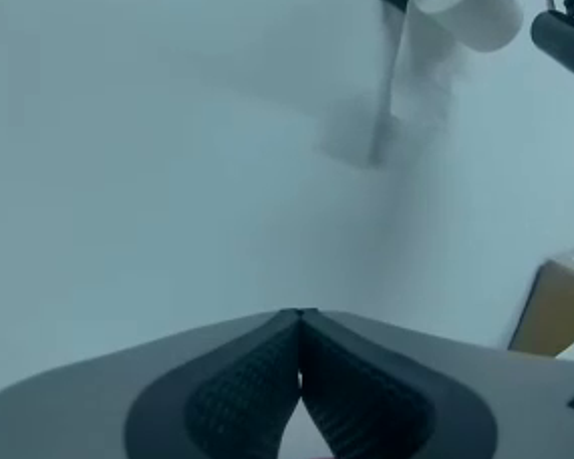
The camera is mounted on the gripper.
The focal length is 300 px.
<question>How far off is the paper roll @ (x=474, y=5) from whoever took this picture (mm)? Reply in plain English.</question>
<answer>The estimated depth of the paper roll @ (x=474, y=5) from the camera is 220mm.</answer>
<question>What's farther from the viewpoint: point (x=97, y=85) or point (x=427, y=97)? Reply in plain English.</question>
<answer>When point (x=97, y=85) and point (x=427, y=97) are compared by camera distance, the farther is point (x=427, y=97).</answer>
<question>How far into the scene is point (x=468, y=168), counting from the camera (mm)? Reply in plain English.</question>
<answer>Point (x=468, y=168) has a depth from the camera of 453mm.</answer>
<question>What is the depth value of point (x=289, y=21) (mm)? Reply in plain English.</question>
<answer>Point (x=289, y=21) has a depth from the camera of 249mm.</answer>
<question>From this vantage point, how far off is point (x=192, y=176) (mm)? Reply in plain English.</question>
<answer>In camera coordinates, point (x=192, y=176) has a depth of 263mm.</answer>
<question>How far from point (x=468, y=168) is the paper roll @ (x=474, y=5) (mm)? Reply in plain English.</question>
<answer>The direct distance between the paper roll @ (x=474, y=5) and point (x=468, y=168) works out to 286mm.</answer>
<question>Estimate the distance between the camera and point (x=512, y=264). I need it in mm. Reply in plain English.</question>
<answer>The z-distance from the camera to point (x=512, y=264) is 668mm.</answer>
